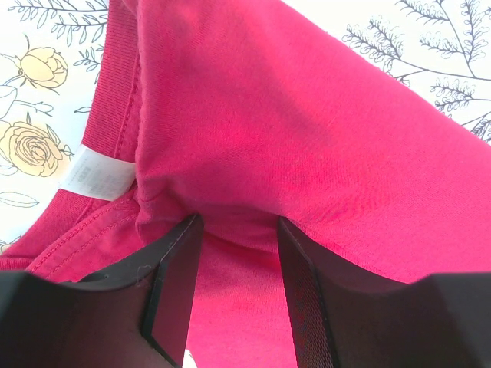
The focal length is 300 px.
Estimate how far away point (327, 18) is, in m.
0.11
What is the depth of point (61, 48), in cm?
11.9
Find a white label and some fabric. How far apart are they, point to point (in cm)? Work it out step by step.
White label: pixel (96, 175), depth ≈ 14.1 cm
Fabric: pixel (229, 99), depth ≈ 12.5 cm
Gap across the image ≈ 7.0 cm
Depth gap = 14.1 - 12.5 = 1.6 cm
Distance = sqrt(gap across the image^2 + depth gap^2) = sqrt(7.0^2 + 1.6^2) = 7.2 cm
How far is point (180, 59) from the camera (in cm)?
11.8
